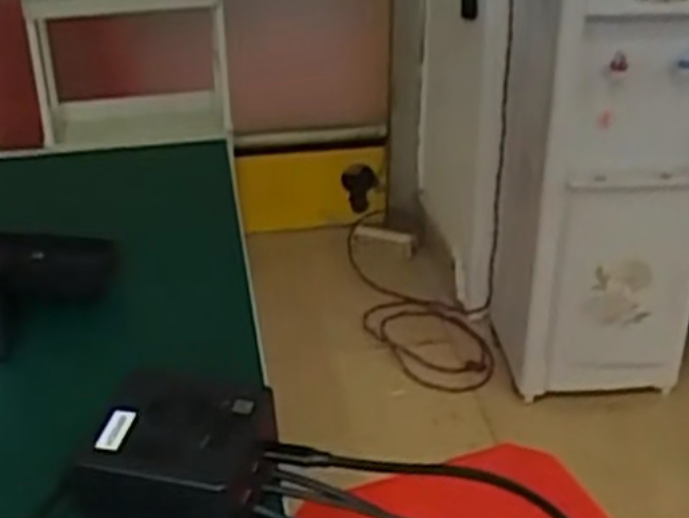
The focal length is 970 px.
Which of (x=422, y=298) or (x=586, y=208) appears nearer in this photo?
(x=586, y=208)

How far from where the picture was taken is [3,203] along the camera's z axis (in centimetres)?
108.6

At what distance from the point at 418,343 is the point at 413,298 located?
0.714ft

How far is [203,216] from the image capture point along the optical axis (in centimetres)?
119.6

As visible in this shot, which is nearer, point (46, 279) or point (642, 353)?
point (46, 279)

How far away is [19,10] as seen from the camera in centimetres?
172.8

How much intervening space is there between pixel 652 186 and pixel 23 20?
1.158 m

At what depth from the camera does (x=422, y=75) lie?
257.8cm

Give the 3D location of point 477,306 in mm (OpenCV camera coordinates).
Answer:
(293, 104, 2136)

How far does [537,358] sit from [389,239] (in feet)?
2.420

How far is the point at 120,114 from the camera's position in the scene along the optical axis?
89.66 inches

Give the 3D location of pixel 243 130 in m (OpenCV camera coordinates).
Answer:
(-0.252, -0.322, 2.400)

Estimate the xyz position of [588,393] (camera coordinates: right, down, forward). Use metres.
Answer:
(0.468, 0.257, 1.870)

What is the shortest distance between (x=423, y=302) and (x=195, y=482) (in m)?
1.849

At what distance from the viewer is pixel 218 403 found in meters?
0.468

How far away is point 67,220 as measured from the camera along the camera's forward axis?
115.1cm

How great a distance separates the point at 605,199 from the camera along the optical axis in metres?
1.657

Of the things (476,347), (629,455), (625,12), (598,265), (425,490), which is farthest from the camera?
(476,347)

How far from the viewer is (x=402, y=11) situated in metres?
2.578

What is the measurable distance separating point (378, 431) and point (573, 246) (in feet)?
1.600

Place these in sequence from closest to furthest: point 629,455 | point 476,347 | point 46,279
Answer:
point 46,279 → point 629,455 → point 476,347

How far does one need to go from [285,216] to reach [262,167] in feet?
1.224
